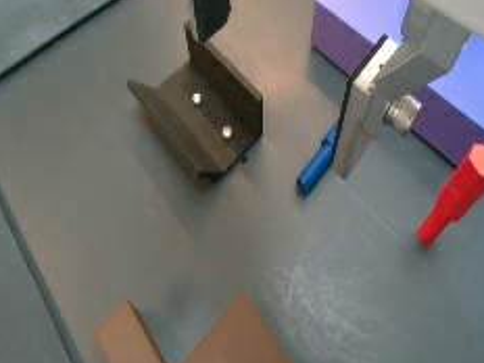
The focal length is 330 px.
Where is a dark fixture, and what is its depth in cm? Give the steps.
Pixel: (203, 115)
Opposite edges: (172, 73), (242, 153)
Size in the image = √((242 - 172)² + (153 - 73)²) = 106 px
Actual size ≈ 11.8 cm
Depth = focal length · actual size / size in the image = 330 · 11.8 / 106 = 36.7 cm
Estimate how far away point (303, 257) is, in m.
0.301
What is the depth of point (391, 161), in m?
0.345
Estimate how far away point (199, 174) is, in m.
0.298
